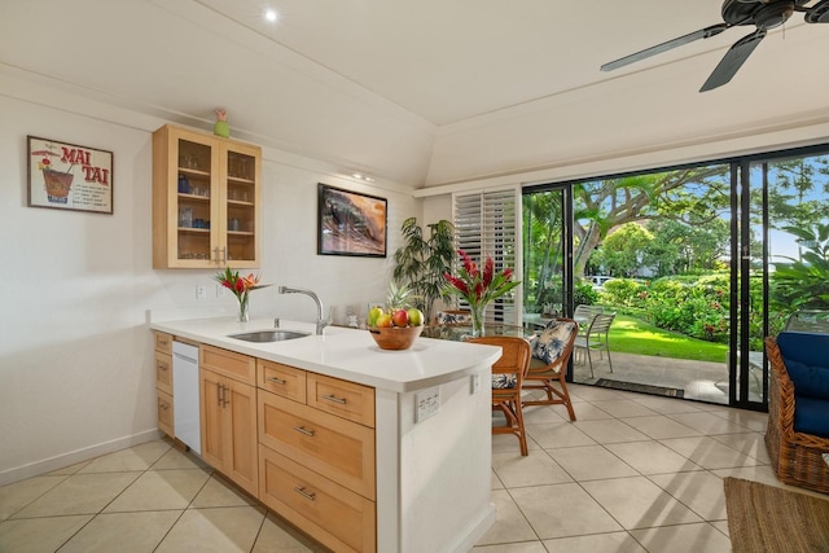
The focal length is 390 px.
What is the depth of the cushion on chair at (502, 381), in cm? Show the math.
Endpoints: (491, 381), (517, 381)
Actual span ≈ 18.4 cm
Span in pixels = 517 - 491 = 26 px
Distance from the camera = focal length · actual span / span in pixels = 390 · 18.4 / 26 = 276.0 cm
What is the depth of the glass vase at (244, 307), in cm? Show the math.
Endpoints: (244, 292), (244, 322)
Actual span ≈ 22.9 cm
Span in pixels = 322 - 292 = 30 px
Distance from the camera = focal length · actual span / span in pixels = 390 · 22.9 / 30 = 297.7 cm
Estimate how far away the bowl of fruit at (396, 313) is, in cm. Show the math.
Endpoints: (393, 282), (393, 350)
Actual span ≈ 33.3 cm
Span in pixels = 350 - 282 = 68 px
Distance from the camera = focal length · actual span / span in pixels = 390 · 33.3 / 68 = 191.0 cm
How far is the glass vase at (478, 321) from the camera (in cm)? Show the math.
Endpoints: (478, 305), (478, 337)
Actual span ≈ 24.1 cm
Span in pixels = 337 - 305 = 32 px
Distance from the camera = focal length · actual span / span in pixels = 390 · 24.1 / 32 = 293.7 cm
